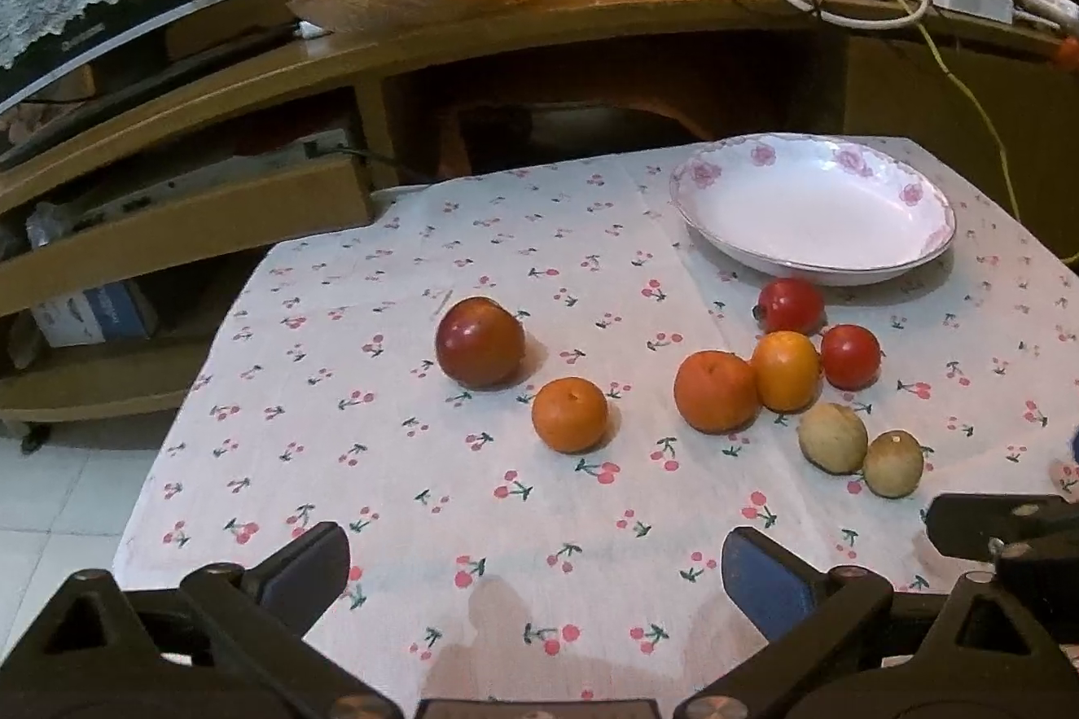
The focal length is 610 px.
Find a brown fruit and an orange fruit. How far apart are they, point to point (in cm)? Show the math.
Brown fruit: at (480, 337), depth ≈ 27.1 cm
Orange fruit: at (715, 388), depth ≈ 23.7 cm
Offset in the image plane ≈ 10.0 cm
Depth offset = 27.1 - 23.7 = 3.4 cm
Straight-line distance = √(offset in the image plane² + depth offset²) = √(10.0² + 3.4²) = 10.6 cm
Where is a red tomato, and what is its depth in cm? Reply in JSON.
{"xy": [850, 352], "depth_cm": 24.4}
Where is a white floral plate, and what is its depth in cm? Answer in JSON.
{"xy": [791, 205], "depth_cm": 36.5}
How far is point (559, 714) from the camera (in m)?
0.060
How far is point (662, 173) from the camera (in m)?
0.434
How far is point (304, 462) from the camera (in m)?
0.267
